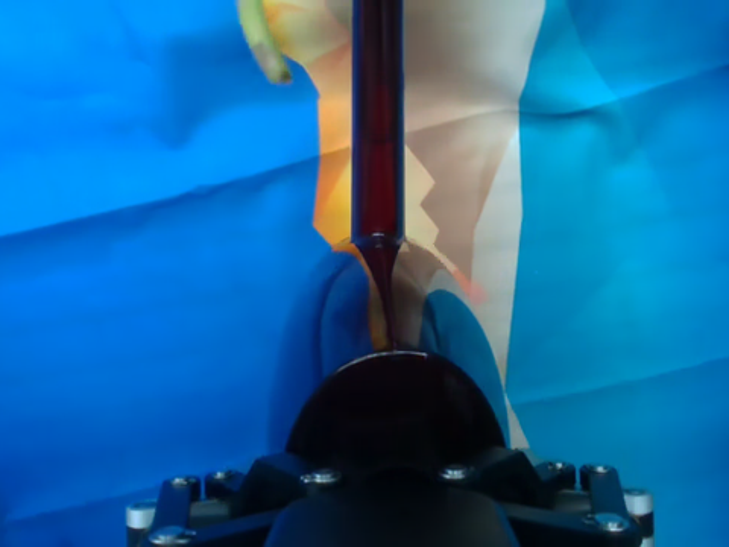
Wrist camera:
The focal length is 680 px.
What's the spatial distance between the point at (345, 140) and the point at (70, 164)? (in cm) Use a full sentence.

The segment joining the point at (345, 140) and the point at (70, 164) has a length of 16.0 centimeters.

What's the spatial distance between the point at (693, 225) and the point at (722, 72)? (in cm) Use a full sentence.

The segment joining the point at (693, 225) and the point at (722, 72) has a length of 9.9 centimeters.

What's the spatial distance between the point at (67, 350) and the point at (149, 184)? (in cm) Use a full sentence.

The segment joining the point at (67, 350) and the point at (149, 184) has a length of 14.0 centimeters.

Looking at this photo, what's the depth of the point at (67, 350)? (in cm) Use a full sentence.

The photo places the point at (67, 350) at a depth of 47.5 centimeters.

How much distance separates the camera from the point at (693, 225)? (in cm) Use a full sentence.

The point at (693, 225) is at a depth of 43.3 centimeters.

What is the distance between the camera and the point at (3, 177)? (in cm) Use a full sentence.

Seen from the camera, the point at (3, 177) lies at a depth of 41.3 centimeters.

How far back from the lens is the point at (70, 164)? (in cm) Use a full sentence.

The photo places the point at (70, 164) at a depth of 40.9 centimeters.

